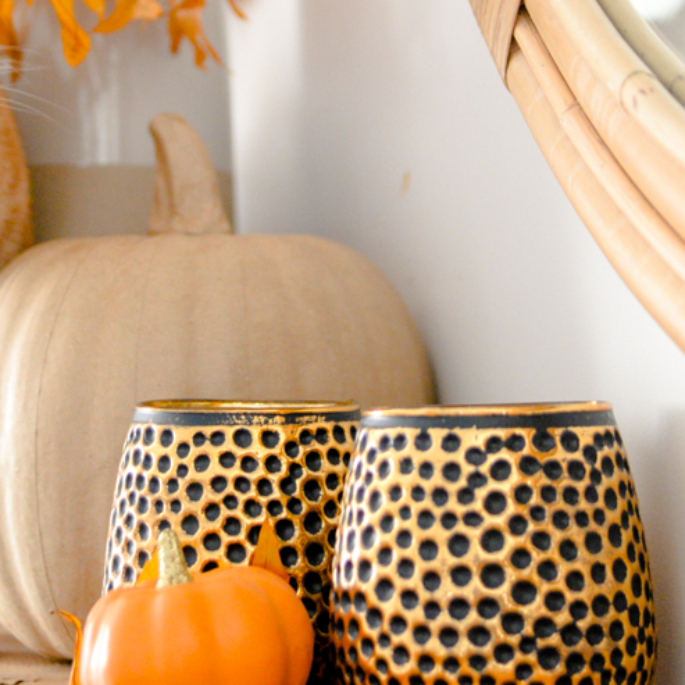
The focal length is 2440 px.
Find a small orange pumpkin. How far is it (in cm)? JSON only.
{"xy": [192, 637], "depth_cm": 78.3}
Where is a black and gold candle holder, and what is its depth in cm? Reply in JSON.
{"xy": [492, 573], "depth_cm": 77.2}
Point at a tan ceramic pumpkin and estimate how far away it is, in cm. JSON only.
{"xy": [135, 350], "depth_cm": 96.3}
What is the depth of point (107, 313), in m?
0.972
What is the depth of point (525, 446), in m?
0.778
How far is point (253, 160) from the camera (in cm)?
130.6
